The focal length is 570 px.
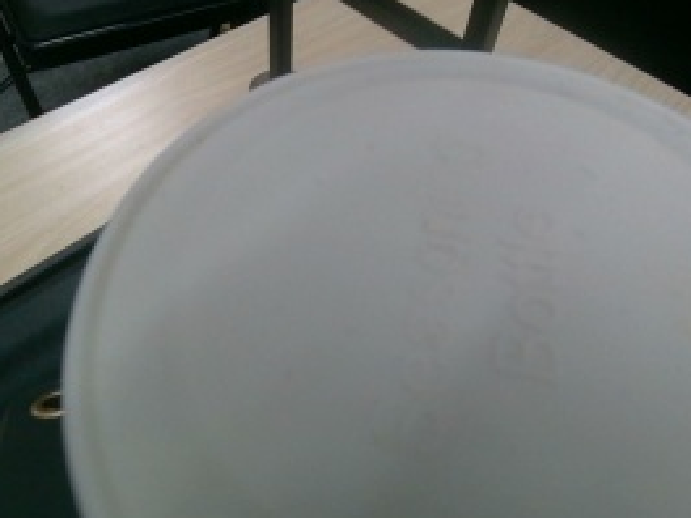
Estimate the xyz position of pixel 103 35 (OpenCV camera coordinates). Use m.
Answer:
(-0.393, -0.363, 0.913)

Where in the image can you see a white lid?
(469, 333)

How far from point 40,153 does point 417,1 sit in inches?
13.28

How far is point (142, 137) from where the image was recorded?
14.73 inches

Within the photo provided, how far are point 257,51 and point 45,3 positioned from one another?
0.65 m

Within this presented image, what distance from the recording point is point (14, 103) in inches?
51.45

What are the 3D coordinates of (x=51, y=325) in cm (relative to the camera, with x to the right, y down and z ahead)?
(-14.8, 3.4, 28.5)

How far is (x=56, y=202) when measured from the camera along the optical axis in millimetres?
336

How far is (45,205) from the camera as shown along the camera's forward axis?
334 millimetres

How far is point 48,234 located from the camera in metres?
0.32

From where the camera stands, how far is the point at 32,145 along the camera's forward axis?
36.3cm

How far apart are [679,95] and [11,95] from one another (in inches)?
54.63

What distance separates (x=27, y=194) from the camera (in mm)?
338

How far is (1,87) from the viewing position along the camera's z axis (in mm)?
1329

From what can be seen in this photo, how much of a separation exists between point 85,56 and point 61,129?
0.65 metres
